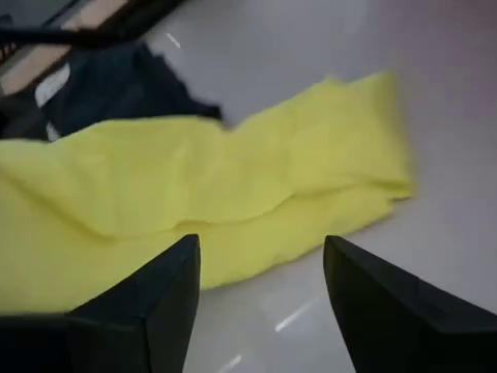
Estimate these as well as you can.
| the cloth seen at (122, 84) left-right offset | Left by 5 inches |
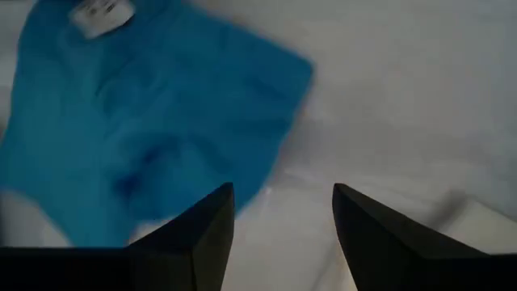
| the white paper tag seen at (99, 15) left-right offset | Left by 5 inches |
